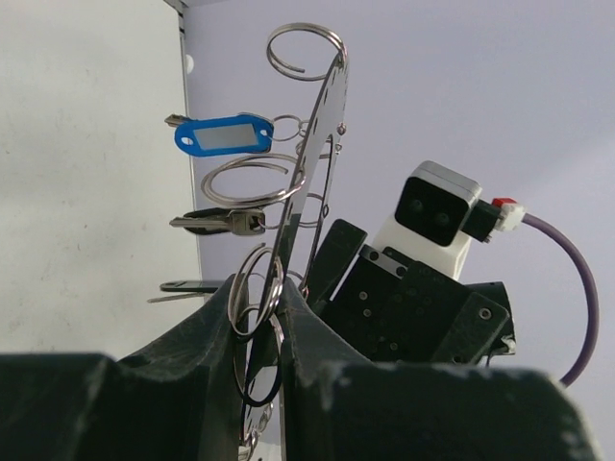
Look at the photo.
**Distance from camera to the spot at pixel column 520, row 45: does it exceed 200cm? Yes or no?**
no

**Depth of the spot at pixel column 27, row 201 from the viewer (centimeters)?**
41.1cm

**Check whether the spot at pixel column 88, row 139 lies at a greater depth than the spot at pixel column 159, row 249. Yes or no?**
no

